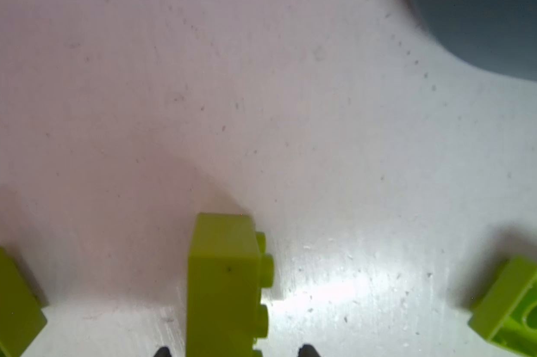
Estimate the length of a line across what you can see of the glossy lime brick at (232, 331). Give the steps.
Actual size ~ 2.4 cm
Edge pixels: (186, 330), (266, 333)
Apparent size = sqrt((266 - 186)**2 + (333 - 330)**2) = 80 px
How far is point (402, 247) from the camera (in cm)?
11.0
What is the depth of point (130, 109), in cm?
9.3
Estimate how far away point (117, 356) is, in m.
0.12
